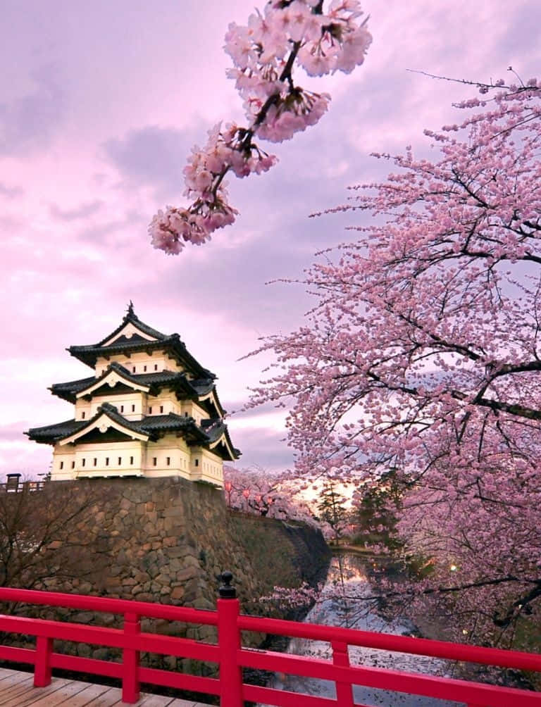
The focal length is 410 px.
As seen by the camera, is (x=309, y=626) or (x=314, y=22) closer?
(x=314, y=22)

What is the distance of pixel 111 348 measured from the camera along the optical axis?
1617 cm

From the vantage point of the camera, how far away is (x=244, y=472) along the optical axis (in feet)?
122

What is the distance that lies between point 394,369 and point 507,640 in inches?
290

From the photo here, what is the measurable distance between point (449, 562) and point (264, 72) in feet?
57.6

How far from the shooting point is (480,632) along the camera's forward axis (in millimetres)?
7676

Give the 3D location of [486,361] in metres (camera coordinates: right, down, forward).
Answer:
(2.73, 0.10, 5.25)

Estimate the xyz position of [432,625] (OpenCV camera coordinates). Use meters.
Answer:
(6.23, 10.49, 15.98)

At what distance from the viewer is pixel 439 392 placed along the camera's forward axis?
5363 millimetres

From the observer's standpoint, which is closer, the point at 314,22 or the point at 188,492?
the point at 314,22

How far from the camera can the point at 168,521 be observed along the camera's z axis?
43.2ft

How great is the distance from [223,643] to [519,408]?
14.3ft

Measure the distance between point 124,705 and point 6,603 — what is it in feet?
32.5

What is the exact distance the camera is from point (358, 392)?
237 inches

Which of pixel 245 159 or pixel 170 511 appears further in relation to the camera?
pixel 170 511

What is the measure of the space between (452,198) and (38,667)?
22.8 feet

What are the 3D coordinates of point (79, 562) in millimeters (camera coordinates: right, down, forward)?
(-5763, 6293, 12500)

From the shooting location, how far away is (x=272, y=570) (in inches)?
848

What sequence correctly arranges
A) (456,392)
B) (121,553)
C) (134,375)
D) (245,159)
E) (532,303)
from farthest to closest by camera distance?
(134,375), (121,553), (532,303), (456,392), (245,159)

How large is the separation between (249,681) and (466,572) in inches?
290

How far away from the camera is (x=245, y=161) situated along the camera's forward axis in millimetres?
2082

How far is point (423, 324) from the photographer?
5691mm

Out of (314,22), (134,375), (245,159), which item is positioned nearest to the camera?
(314,22)
